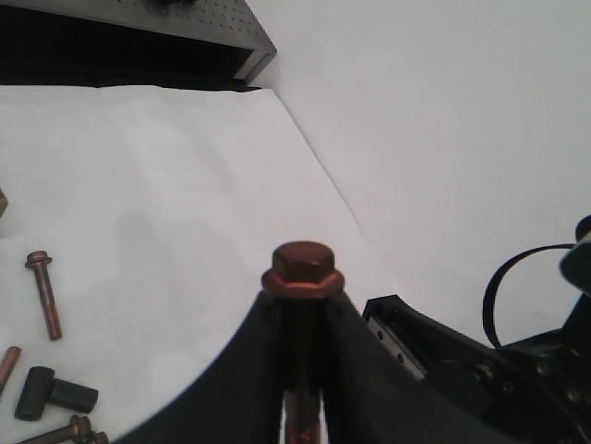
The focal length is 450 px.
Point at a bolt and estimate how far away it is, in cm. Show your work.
Position in the image: (38, 261)
Edge pixels: (37, 252), (47, 330)
Apparent size = √((47 − 37)² + (330 − 252)²) = 79 px
Actual size ≈ 6.2 cm
Distance = focal length × actual size ÷ apparent size = 450 × 6.2 ÷ 79 = 35.3 cm
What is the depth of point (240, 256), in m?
0.55
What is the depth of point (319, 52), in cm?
75.2
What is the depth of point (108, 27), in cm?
52.7
